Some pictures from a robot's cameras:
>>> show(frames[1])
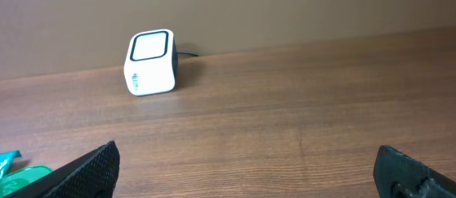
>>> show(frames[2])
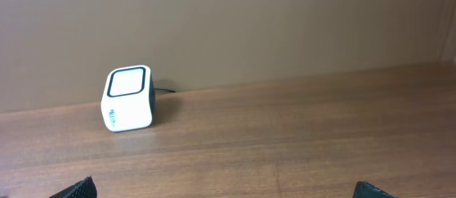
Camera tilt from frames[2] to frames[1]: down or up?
down

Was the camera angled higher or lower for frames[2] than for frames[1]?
higher

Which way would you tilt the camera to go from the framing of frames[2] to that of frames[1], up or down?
down

